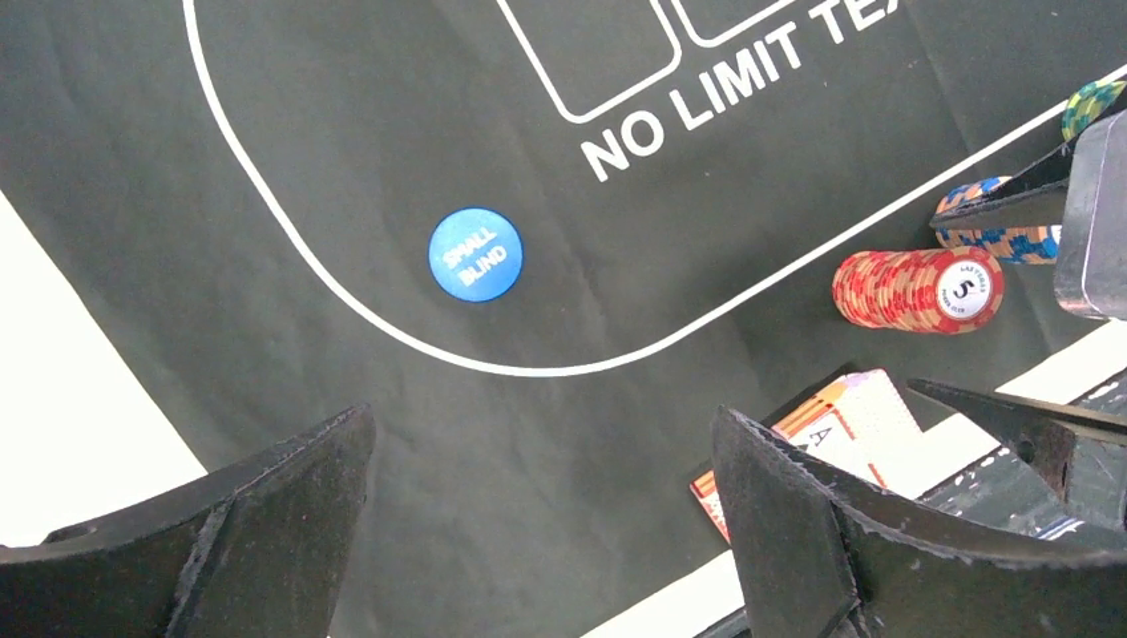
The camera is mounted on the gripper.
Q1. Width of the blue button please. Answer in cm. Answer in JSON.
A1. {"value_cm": 5.0}

